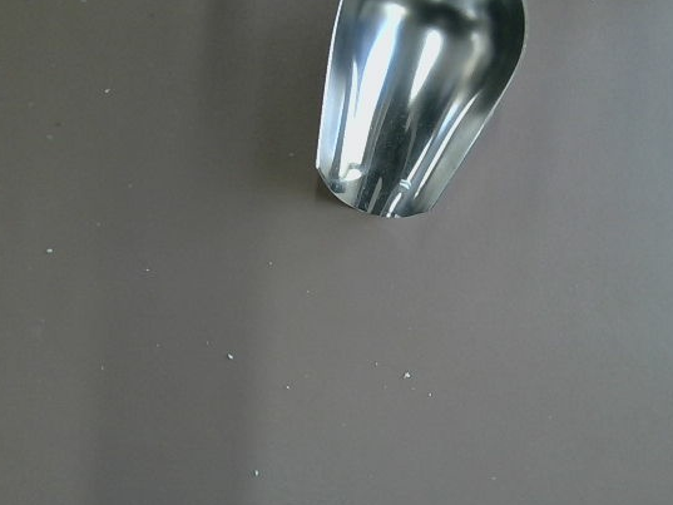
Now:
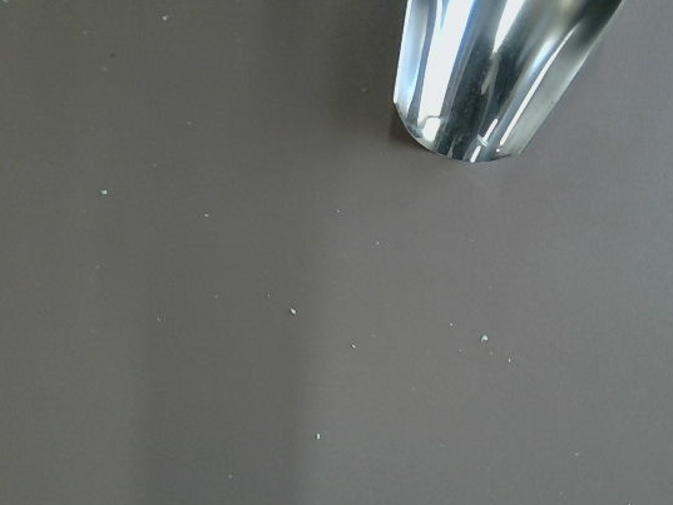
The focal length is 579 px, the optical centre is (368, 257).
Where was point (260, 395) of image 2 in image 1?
[200, 436]
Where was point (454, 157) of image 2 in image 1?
[373, 213]
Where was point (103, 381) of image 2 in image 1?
[49, 429]
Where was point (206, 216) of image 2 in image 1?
[147, 270]
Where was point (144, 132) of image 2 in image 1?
[88, 194]
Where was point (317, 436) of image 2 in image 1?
[255, 473]
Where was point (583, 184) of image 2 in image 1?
[489, 234]
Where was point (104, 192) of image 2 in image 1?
[50, 250]
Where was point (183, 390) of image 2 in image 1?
[127, 435]
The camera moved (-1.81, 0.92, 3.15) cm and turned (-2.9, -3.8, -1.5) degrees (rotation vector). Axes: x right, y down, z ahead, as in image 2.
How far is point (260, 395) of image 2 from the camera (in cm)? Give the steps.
Match in image 1: (200, 436)
Lens distortion: small
With the camera's turn undone = (200, 436) rotated by (2.9, 3.8, 1.5) degrees = (239, 398)
Shift in x = 239 - 260 = -21 px
Pixels from centre = 239 - 368 = -129 px
Depth = (focal length * move right - pixels from centre * move ahead) / shift = (579 * (-1.81) - (-129) * 3.15) / (-21) = (-1047.99 - (-406.35)) / (-21) = -641.64 / (-21) = 30.6 cm
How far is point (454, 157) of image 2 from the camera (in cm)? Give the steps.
Match in image 1: (373, 213)
Lens distortion: small
With the camera's turn undone = (373, 213) rotated by (2.9, 3.8, 1.5) degrees = (413, 184)
Shift in x = 413 - 454 = -41 px
Pixels from centre = 413 - 368 = 45 px
Depth = (focal length * move right - pixels from centre * move ahead) / shift = (579 * (-1.81) - 45 * 3.15) / (-41) = (-1047.99 - 141.75) / (-41) = -1189.74 / (-41) = 29.0 cm
